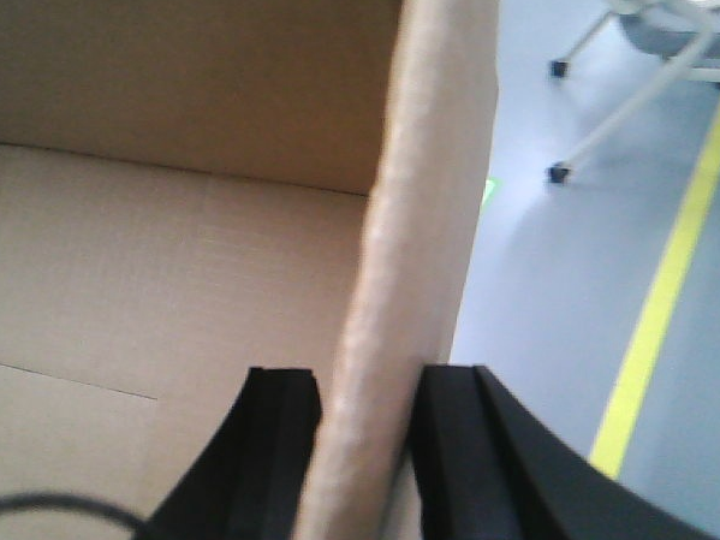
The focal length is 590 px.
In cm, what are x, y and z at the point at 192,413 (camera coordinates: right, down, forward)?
(-8.8, 7.6, 32.0)

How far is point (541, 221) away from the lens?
4.189 feet

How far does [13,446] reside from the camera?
33.3cm

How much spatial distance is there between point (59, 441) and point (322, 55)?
262 mm

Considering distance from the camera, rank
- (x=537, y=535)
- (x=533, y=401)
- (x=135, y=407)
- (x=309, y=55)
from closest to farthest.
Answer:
1. (x=537, y=535)
2. (x=309, y=55)
3. (x=135, y=407)
4. (x=533, y=401)

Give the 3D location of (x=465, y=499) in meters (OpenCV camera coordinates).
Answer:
(0.014, 0.030, 0.080)

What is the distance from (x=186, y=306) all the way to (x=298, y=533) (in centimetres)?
27.1

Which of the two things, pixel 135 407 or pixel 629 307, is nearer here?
pixel 135 407

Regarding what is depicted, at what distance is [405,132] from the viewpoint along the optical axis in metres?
0.084

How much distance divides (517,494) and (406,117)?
53 mm

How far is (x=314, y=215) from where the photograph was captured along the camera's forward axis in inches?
12.90

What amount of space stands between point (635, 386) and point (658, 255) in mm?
274

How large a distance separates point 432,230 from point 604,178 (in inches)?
53.25

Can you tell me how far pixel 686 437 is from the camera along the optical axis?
1.152 metres

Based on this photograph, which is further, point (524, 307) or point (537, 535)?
point (524, 307)

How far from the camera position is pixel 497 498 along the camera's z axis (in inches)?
3.16

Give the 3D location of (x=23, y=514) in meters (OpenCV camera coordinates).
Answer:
(-0.173, 0.126, 0.314)

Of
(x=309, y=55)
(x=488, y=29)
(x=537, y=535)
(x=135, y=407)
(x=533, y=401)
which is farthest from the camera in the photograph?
(x=533, y=401)

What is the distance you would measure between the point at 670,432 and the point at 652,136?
64.6 cm

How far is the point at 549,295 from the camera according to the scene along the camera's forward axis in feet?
3.927

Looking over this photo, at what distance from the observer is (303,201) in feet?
1.082

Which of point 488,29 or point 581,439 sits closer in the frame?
point 488,29

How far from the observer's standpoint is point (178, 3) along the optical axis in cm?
17.9
